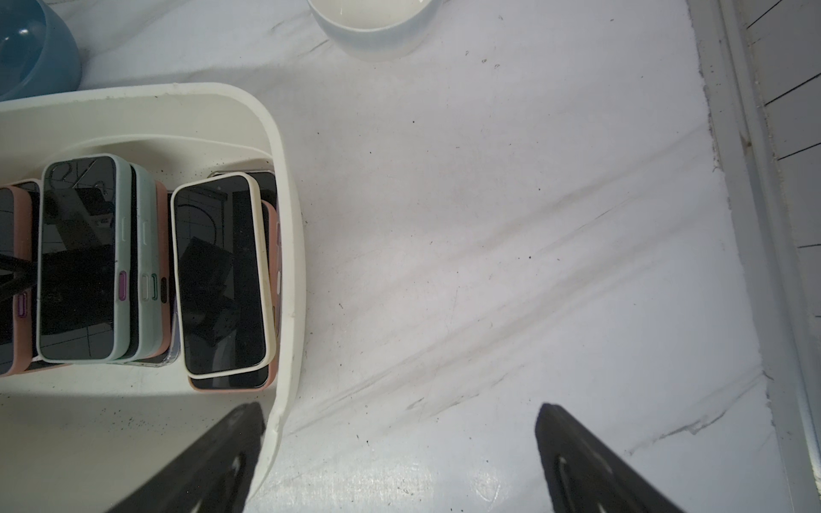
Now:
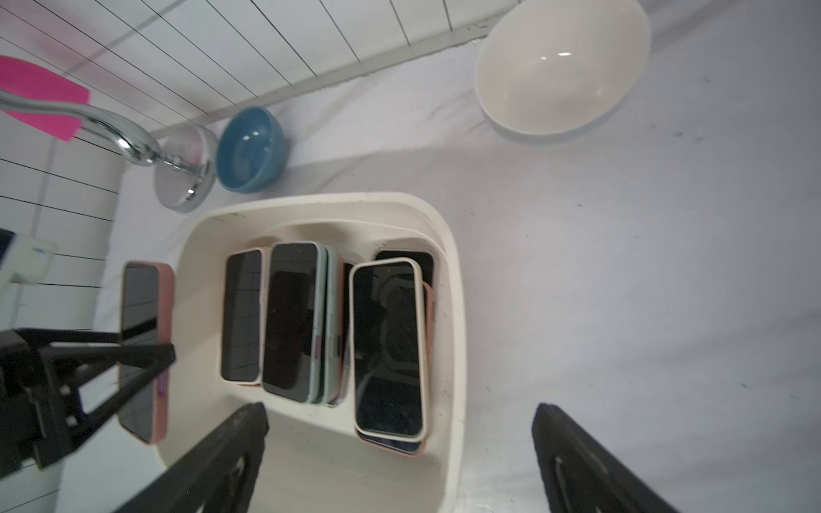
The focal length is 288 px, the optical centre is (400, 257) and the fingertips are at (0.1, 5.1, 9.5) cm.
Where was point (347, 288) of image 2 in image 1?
[170, 220]
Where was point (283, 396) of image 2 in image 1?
[77, 361]
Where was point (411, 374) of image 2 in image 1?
[251, 299]
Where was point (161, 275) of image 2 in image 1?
out of view
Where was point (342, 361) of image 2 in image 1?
[171, 310]
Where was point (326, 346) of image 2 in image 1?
[139, 285]
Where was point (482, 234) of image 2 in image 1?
[328, 154]
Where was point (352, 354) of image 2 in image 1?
[180, 298]
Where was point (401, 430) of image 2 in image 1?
[242, 361]
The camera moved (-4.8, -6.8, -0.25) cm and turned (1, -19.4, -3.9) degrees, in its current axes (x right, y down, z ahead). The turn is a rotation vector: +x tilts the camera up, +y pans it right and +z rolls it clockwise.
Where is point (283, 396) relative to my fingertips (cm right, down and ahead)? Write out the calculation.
Match in image 1: (77, 361)
Lens distortion: small
Corrected for the turn = (77, 361) rotated by (-1, 19.4, 3.9) degrees = (236, 327)
Shift in y = 327 - 396 = -69 px
Pixels from centre = 327 - 257 = 70 px
Depth = (focal length * move down - pixels from centre * move ahead) / shift = (288 * (-6.8) - 70 * (-0.25)) / (-69) = (-1958.4 - (-17.5)) / (-69) = -1940.9 / (-69) = 28.1 cm
Right of the camera ≈ -11.4 cm
Down from the camera ≈ 12.7 cm
From the fingertips = (right, down, depth) - fingertips = (-11.4, 12.7, 28.1) - (0.1, 5.1, 9.5) = (-11.5, 7.6, 18.6) cm
If I closed now, would that point be between the fingertips? no
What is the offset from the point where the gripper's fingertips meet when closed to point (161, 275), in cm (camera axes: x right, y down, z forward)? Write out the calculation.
Match in image 1: out of view, so can't triangulate
Depth ≈ 24.5 cm
Right of the camera = (x - centre x) * depth / focal length = (161 - 400) * 24.5 / 288 = -20.3 cm
Down from the camera = (y - centre y) * depth / focal length = (275 - 257) * 24.5 / 288 = 1.5 cm
From the fingertips = (right, down, depth) - fingertips = (-20.3, 1.5, 24.5) - (0.1, 5.1, 9.5) = (-20.4, -3.6, 15.0) cm
If I closed now, would that point be between the fingertips? no
